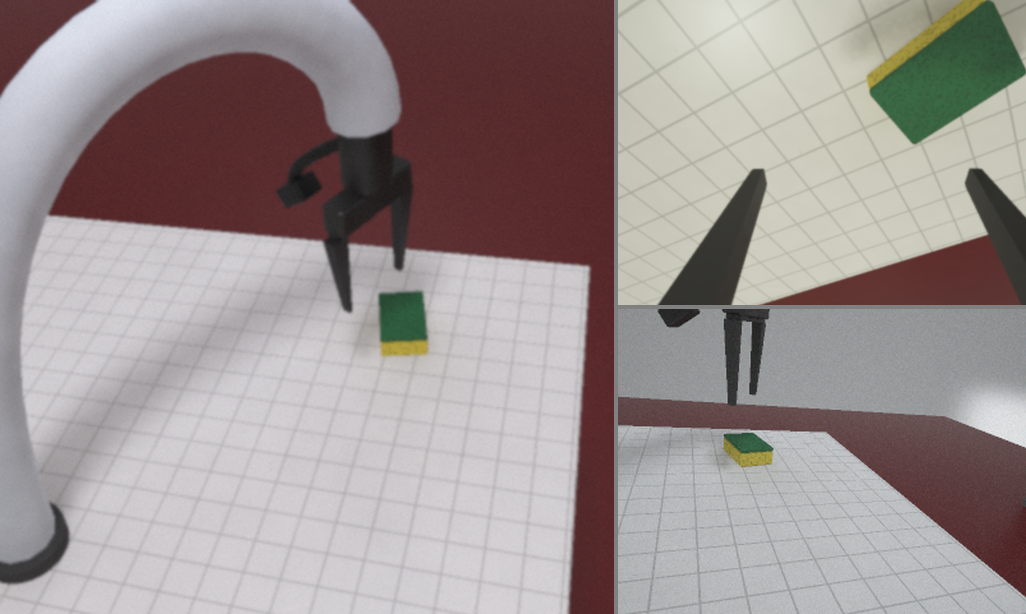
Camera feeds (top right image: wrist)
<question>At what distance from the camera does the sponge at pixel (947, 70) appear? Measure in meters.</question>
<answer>0.173 m</answer>
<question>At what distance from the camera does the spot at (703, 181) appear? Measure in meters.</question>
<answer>0.277 m</answer>
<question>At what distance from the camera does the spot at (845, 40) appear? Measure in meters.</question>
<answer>0.196 m</answer>
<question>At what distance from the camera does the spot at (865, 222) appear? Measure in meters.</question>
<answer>0.304 m</answer>
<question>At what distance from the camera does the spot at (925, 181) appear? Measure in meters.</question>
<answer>0.267 m</answer>
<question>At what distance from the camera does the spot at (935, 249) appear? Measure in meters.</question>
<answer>0.327 m</answer>
